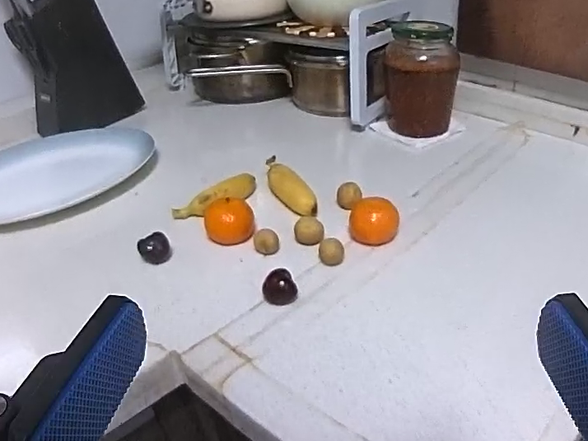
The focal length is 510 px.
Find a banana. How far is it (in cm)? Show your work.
Pixel: (207, 198)
Opposite edges: (172, 213), (255, 181)
Span in the image = sqrt((255 - 172)^2 + (213 - 181)^2) = 89 px
Real span: about 9.6 cm
Distance = focal length * real span / span in the image = 510 * 9.6 / 89 = 55.0 cm
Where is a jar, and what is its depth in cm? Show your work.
Pixel: (422, 60)
Opposite edges: (422, 21), (422, 137)
Span in the image = 137 - 21 = 116 px
Real span: about 15.3 cm
Distance = focal length * real span / span in the image = 510 * 15.3 / 116 = 67.3 cm
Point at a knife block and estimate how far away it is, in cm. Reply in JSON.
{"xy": [65, 41], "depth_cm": 64.5}
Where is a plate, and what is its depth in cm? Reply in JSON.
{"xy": [42, 175], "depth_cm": 58.6}
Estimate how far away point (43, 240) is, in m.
0.46
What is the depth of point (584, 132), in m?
0.65
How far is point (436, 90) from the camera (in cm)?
64.5
